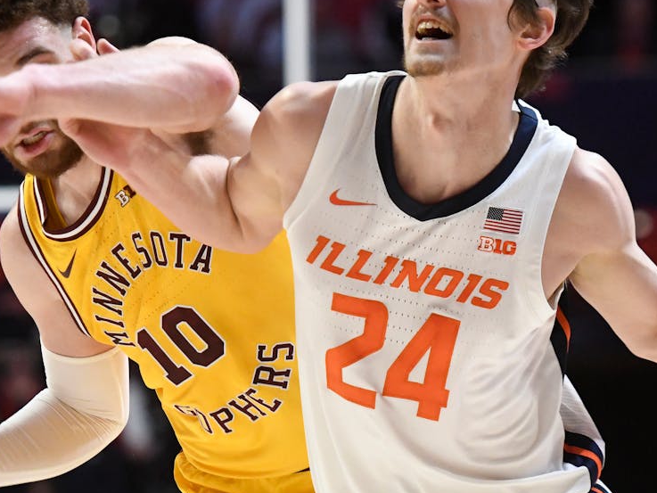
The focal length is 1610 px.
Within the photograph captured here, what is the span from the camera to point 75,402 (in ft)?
15.1

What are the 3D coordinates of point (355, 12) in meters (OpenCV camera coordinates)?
(0.23, -2.06, 14.11)

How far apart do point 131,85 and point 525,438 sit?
47.0 inches

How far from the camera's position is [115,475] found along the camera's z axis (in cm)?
1173

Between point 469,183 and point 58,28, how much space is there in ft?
3.70

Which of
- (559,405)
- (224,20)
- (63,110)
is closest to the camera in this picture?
(63,110)

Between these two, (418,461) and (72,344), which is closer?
(418,461)

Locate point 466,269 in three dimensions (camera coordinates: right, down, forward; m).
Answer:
(0.31, 0.05, 3.56)

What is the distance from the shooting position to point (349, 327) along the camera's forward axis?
364 cm

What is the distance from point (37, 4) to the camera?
395 centimetres

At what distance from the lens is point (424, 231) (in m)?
3.60

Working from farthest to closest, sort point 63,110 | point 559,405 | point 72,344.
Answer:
1. point 72,344
2. point 559,405
3. point 63,110

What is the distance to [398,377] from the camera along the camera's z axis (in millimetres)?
3585

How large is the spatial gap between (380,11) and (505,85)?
1034cm

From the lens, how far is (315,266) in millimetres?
3668

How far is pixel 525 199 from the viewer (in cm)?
359

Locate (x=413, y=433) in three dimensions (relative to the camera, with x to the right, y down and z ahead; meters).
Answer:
(0.19, 0.42, 3.60)

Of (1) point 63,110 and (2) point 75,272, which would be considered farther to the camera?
(2) point 75,272

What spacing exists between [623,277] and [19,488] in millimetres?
8916

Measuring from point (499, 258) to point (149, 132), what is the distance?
850mm

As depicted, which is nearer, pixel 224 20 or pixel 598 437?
pixel 598 437

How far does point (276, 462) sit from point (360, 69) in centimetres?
890

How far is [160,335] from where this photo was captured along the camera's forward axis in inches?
165
